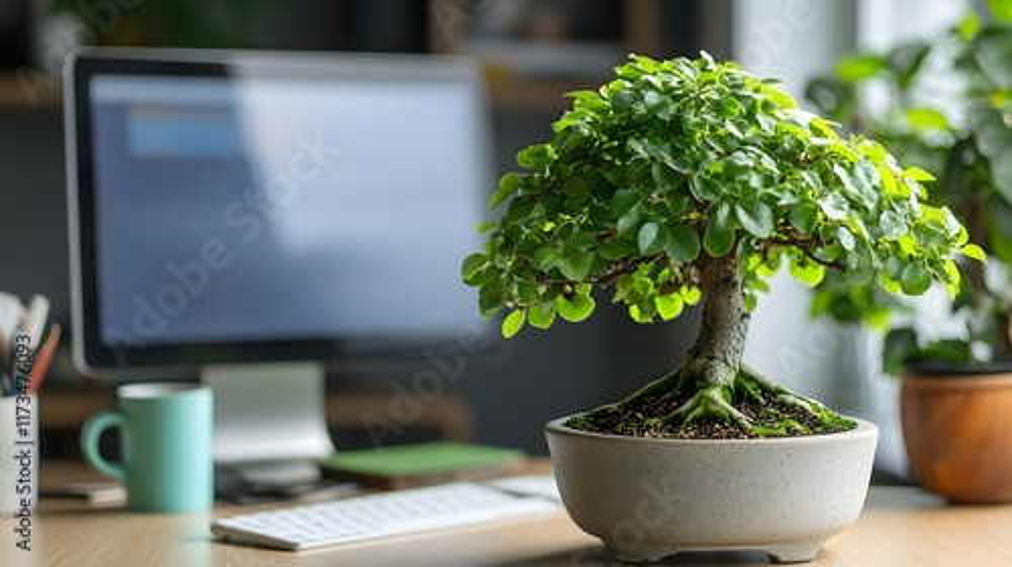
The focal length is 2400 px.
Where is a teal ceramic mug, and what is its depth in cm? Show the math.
Position in the image: (158, 446)
Edge pixels: (126, 385), (195, 509)
Apparent size = sqrt((195 - 126)^2 + (509 - 385)^2) = 142 px
True size ≈ 13.1 cm
Distance from the camera = focal length * true size / apparent size = 2400 * 13.1 / 142 = 221.4 cm
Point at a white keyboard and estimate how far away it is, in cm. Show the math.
Position in the image: (381, 515)
Edge pixels: (211, 531), (555, 503)
Apparent size = sqrt((555 - 211)^2 + (531 - 503)^2) = 345 px
True size ≈ 30.4 cm
Distance from the camera = focal length * true size / apparent size = 2400 * 30.4 / 345 = 211.5 cm
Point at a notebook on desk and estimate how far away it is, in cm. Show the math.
Position in the image: (422, 464)
Edge pixels: (322, 468), (525, 460)
Apparent size = sqrt((525 - 322)^2 + (468 - 460)^2) = 203 px
True size ≈ 20.0 cm
Distance from the camera = focal length * true size / apparent size = 2400 * 20.0 / 203 = 236.5 cm
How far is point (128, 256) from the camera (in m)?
2.358
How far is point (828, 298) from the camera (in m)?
2.439
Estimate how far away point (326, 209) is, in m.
2.472
